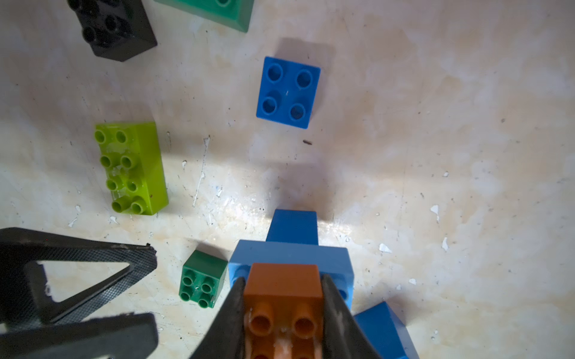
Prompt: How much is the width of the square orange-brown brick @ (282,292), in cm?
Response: 3.0

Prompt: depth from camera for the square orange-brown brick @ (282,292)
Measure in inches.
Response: 3.1

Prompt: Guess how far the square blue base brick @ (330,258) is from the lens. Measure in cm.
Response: 10.6

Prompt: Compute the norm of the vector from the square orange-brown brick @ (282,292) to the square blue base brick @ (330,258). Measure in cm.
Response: 3.7

